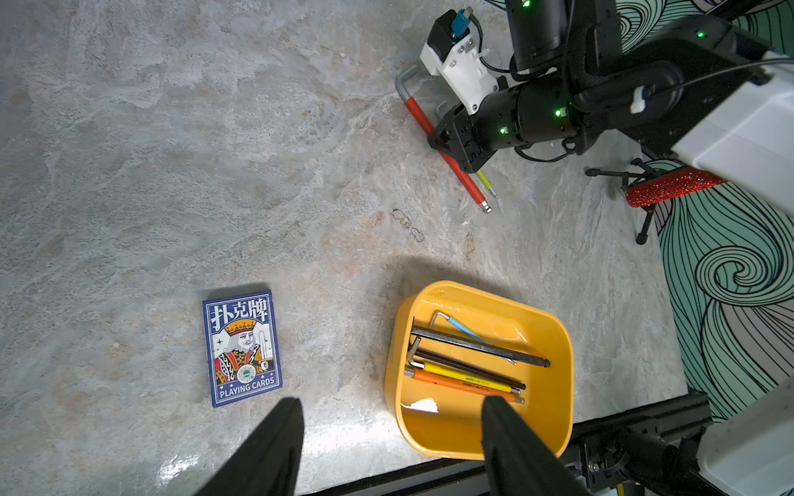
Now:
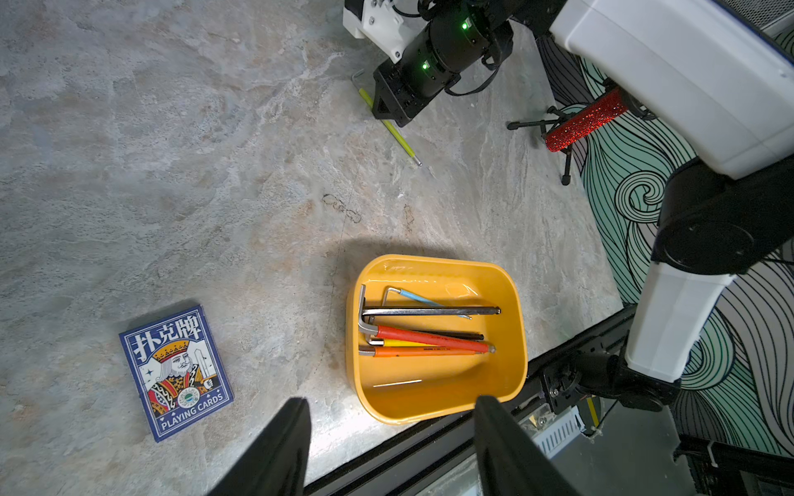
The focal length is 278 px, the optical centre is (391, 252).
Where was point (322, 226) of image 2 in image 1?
[387, 238]
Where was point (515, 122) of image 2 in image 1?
[595, 169]
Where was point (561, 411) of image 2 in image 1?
[598, 490]
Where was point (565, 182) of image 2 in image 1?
[640, 241]
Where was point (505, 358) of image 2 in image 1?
[546, 415]
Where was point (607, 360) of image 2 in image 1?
[663, 449]
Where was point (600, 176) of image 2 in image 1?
[681, 242]
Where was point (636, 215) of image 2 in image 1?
[721, 294]
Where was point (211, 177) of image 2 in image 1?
[299, 175]
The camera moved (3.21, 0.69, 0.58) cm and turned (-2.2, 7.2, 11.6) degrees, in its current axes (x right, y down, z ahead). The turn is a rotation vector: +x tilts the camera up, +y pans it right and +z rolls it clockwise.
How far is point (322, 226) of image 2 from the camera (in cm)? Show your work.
Match in image 1: (387, 238)
Lens distortion: small
Without the rotation = (387, 238) rotated by (2.2, -7.2, -11.6) degrees = (348, 232)
Parallax in x = 348 − 322 = 26 px
Pixels from centre = 348 − 391 = -43 px
Depth = (focal length × move right − pixels from centre × move ahead) ÷ parallax = (278 × 3.21 − (-43) × 0.58) ÷ 26 = (892.38 − (-24.94)) ÷ 26 = 917.32 ÷ 26 = 35.3 cm
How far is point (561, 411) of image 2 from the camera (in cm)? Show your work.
Match in image 1: (598, 490)
Lens distortion: small, but non-square pixels can throw off triangulation
Depth ≈ 45.6 cm
